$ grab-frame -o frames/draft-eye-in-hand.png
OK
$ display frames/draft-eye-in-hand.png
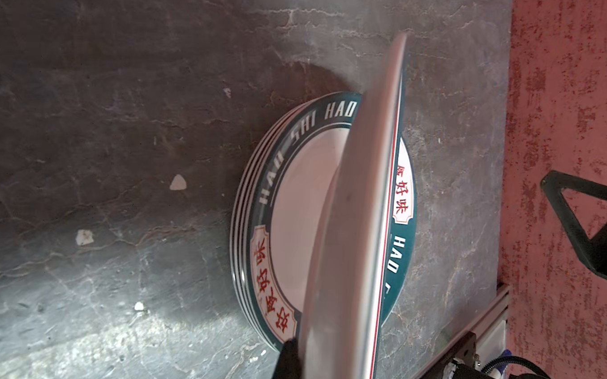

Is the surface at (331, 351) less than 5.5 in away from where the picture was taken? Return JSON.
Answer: {"answer": true}
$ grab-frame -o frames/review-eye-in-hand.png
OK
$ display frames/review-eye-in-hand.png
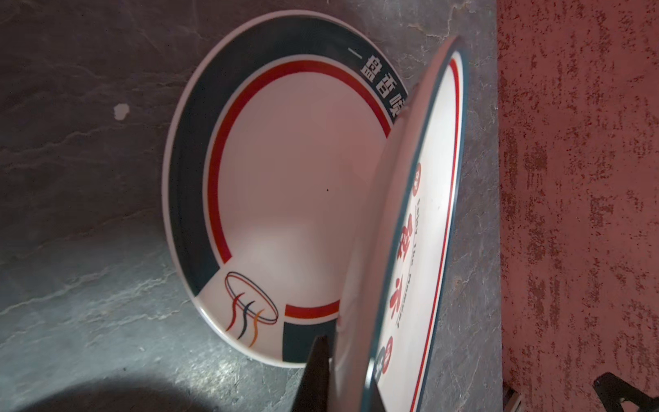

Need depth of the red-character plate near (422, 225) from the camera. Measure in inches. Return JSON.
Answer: {"answer_in": 7.0}
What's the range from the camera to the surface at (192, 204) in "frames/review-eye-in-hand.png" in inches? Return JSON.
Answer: {"answer_in": 5.0}
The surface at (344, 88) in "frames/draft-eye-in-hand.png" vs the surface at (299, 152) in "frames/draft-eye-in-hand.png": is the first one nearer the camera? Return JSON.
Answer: {"answer": false}
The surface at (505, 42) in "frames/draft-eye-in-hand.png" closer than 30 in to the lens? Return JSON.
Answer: {"answer": true}
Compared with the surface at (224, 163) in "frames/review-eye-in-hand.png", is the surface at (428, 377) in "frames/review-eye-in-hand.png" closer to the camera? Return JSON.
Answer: {"answer": false}
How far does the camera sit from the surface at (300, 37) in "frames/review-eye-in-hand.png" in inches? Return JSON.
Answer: {"answer_in": 6.2}
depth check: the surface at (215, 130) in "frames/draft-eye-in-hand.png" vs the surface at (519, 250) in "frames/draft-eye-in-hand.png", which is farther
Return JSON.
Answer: {"answer": "surface at (519, 250) in \"frames/draft-eye-in-hand.png\""}
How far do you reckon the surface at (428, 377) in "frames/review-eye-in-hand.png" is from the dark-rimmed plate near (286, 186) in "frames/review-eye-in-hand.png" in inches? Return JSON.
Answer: {"answer_in": 10.2}
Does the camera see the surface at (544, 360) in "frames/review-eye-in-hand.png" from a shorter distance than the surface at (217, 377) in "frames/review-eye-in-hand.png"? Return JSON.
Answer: {"answer": false}
